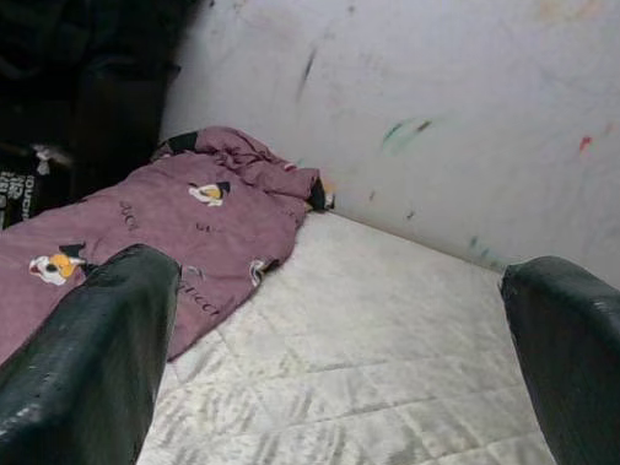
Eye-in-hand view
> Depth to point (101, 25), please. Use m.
Around 1.027 m.
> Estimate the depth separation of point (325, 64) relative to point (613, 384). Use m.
Around 1.243 m.
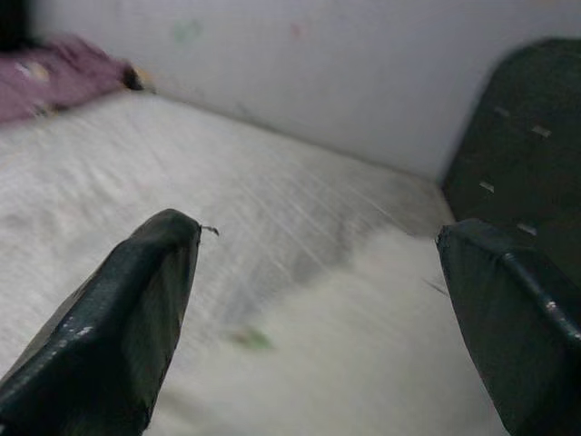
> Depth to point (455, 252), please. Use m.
Around 0.095 m.
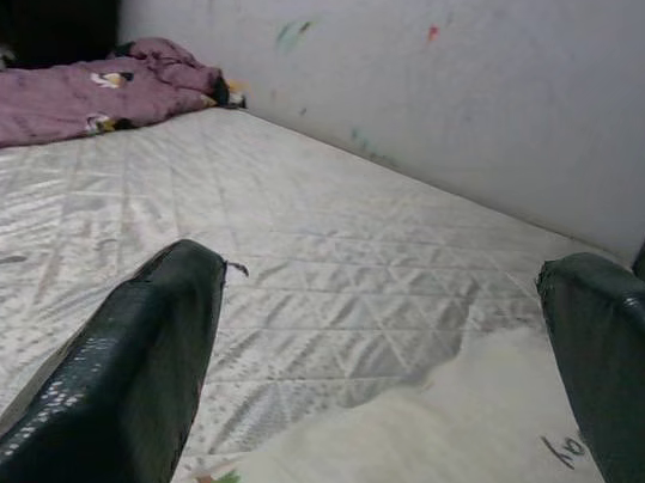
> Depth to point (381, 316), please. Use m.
Around 0.777 m.
